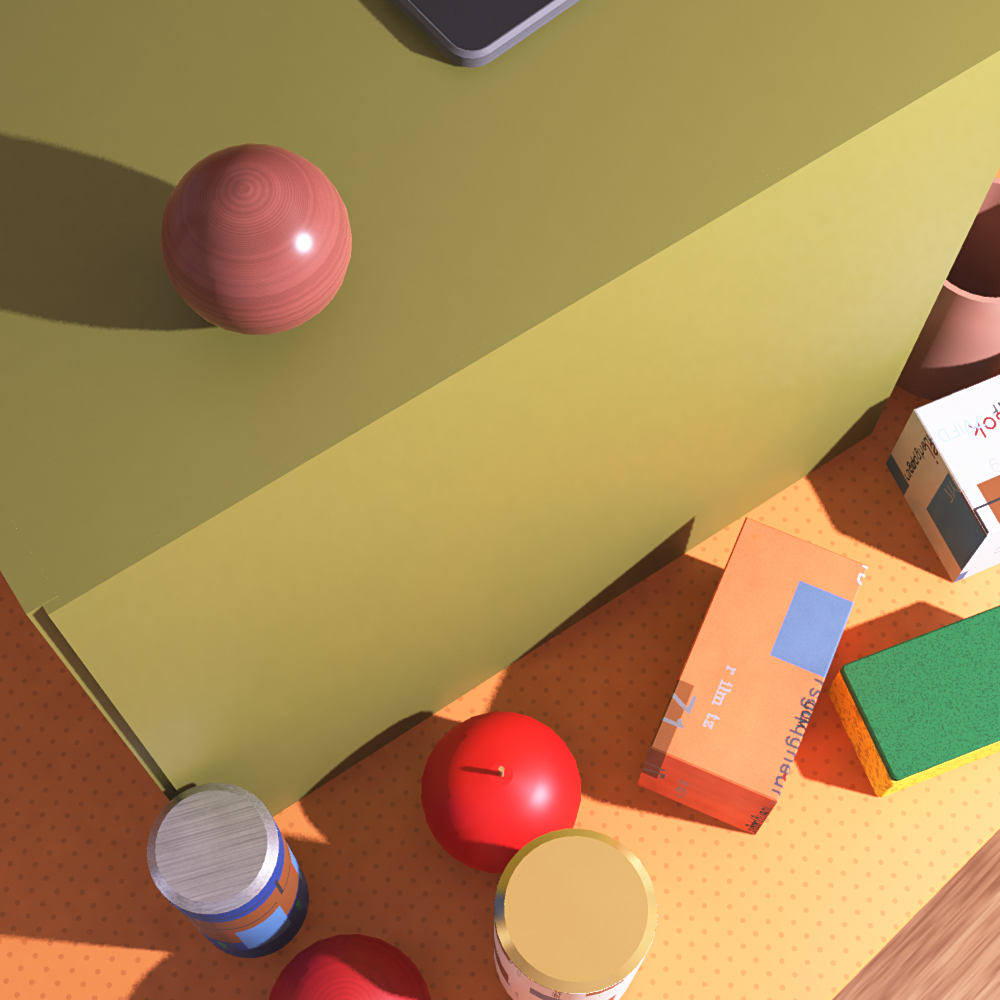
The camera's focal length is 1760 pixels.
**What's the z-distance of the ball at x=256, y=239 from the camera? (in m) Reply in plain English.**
Estimated at 0.500 m.

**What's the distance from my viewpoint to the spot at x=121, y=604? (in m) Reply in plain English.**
The spot at x=121, y=604 sits about 0.537 m away.

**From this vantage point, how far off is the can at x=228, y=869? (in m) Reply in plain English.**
The depth is 0.702 m.

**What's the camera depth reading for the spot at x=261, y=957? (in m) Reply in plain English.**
Maybe 0.820 m.

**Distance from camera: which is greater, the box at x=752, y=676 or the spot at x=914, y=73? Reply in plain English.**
The box at x=752, y=676, it's more distant.

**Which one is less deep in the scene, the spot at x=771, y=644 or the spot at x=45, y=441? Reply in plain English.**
Looks like the spot at x=45, y=441.

